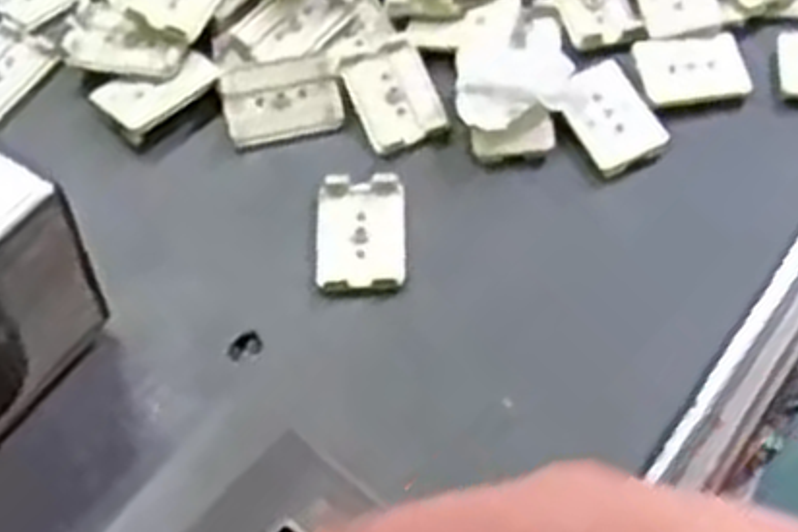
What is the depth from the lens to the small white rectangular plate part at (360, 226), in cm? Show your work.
Edges: (378, 173), (378, 294)
True size parallel to the image plane ≈ 3.9 cm
Size in the image = 294 - 173 = 121 px
Focal length ≈ 1470 px
Depth = focal length * true size / size in the image = 1470 * 3.9 / 121 = 47.4 cm
